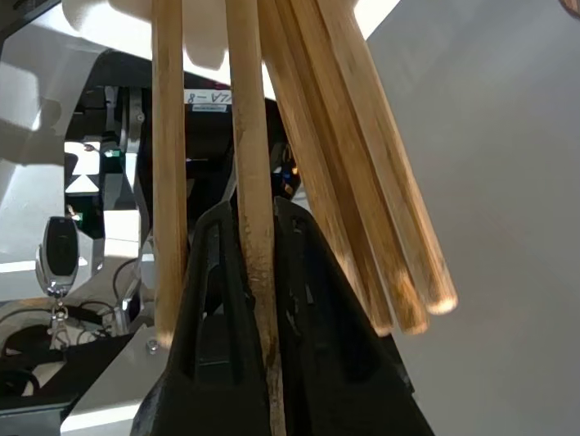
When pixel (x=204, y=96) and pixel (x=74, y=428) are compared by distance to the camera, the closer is pixel (x=74, y=428).
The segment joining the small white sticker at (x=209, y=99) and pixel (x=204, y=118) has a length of 6.8 cm.
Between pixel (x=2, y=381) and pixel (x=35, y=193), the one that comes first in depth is pixel (x=2, y=381).
